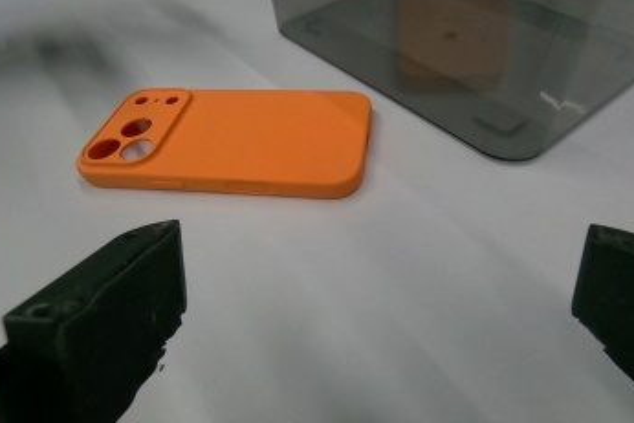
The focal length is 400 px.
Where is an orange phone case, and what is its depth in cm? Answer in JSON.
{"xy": [220, 141], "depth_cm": 20.8}
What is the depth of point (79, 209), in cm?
20.3
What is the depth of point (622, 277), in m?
0.074
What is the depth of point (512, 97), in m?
0.173
